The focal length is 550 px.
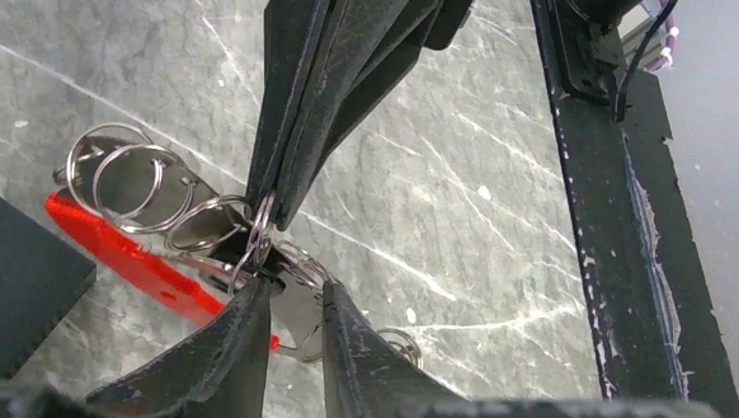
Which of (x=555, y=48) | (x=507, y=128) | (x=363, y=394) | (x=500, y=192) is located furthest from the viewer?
(x=555, y=48)

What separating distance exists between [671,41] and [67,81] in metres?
0.51

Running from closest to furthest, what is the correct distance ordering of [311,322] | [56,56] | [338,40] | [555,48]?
1. [338,40]
2. [311,322]
3. [56,56]
4. [555,48]

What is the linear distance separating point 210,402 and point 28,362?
19.7 cm

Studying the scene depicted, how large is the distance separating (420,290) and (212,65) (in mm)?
178

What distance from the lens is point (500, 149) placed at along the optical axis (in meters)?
0.39

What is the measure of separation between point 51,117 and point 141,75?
5.4 centimetres

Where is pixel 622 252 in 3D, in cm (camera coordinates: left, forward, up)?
(-17.9, 40.7, -3.1)

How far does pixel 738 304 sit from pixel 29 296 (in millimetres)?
477

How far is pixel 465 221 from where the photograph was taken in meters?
0.35

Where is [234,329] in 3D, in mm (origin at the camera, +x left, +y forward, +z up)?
(26, 102, -23)

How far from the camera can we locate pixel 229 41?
1.073 ft

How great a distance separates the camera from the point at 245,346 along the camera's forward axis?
0.10 meters

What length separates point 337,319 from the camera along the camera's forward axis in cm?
11.0

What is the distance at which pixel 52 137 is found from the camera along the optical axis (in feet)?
0.85

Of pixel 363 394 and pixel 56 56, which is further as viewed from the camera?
pixel 56 56

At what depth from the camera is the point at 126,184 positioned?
126 mm

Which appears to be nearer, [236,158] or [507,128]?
[236,158]

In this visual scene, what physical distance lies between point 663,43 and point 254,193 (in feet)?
1.64

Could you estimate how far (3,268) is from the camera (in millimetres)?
206

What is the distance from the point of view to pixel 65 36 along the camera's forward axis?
0.28 meters

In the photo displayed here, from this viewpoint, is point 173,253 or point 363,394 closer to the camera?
point 363,394

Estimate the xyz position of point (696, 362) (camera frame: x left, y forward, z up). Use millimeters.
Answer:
(-222, 391, -105)
